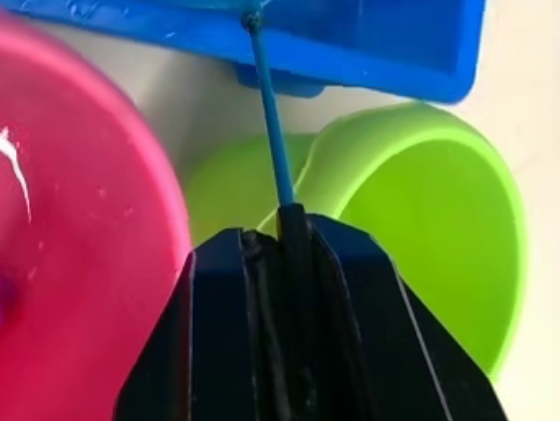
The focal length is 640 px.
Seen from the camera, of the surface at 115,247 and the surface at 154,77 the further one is the surface at 154,77.
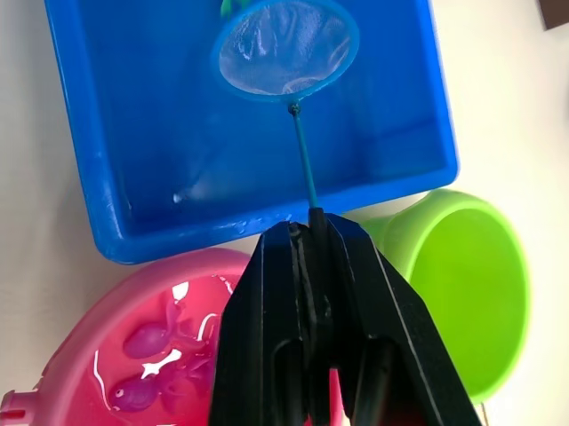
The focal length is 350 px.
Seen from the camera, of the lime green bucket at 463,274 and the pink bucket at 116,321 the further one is the lime green bucket.
